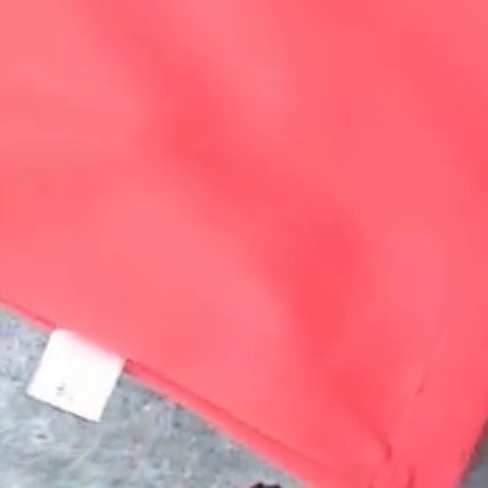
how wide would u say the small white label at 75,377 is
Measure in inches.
roughly 0.7in

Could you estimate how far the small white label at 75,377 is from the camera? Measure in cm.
roughly 21.0cm

